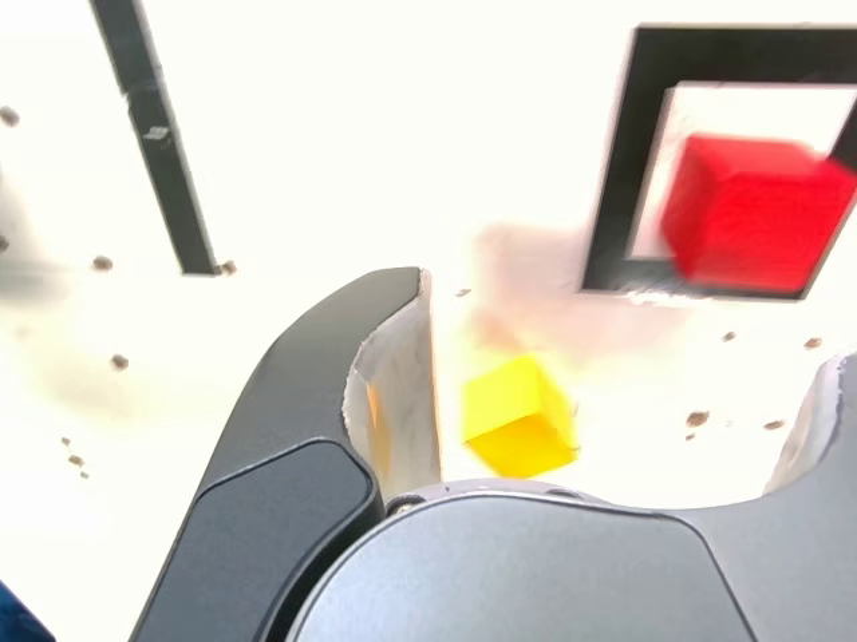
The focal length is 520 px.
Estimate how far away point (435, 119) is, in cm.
19.8
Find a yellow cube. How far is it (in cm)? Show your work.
Position in the image: (518, 421)
Edge pixels: (491, 370), (542, 471)
Apparent span = √((542 - 491)² + (471 - 370)²) = 113 px
True span ≈ 5.5 cm
Distance = focal length × true span / apparent span = 520 × 5.5 / 113 = 25.3 cm
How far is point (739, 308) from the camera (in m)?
0.23
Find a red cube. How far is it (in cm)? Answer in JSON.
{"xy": [754, 213], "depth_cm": 16.6}
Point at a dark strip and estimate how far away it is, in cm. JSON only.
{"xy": [123, 30], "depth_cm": 18.9}
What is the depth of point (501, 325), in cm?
25.2
